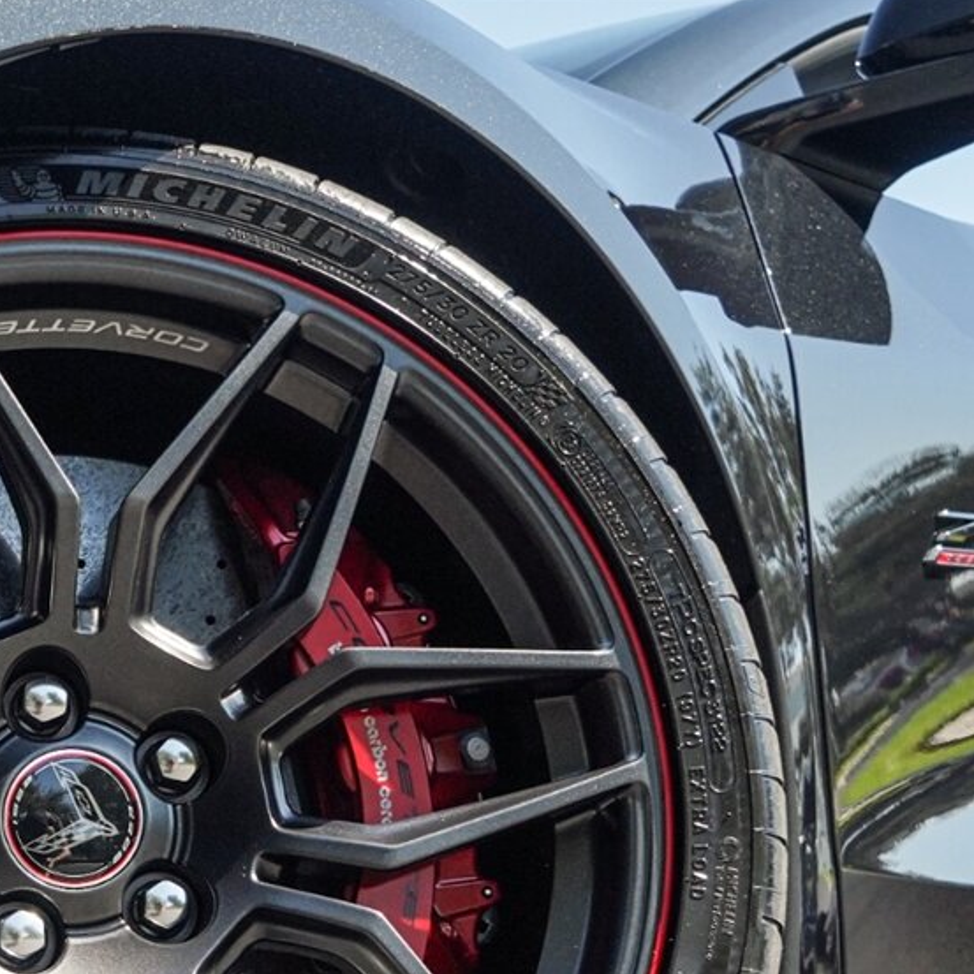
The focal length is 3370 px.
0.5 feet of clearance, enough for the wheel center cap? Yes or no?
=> Yes.
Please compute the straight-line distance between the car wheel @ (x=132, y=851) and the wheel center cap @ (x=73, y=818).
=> 0.1 feet.
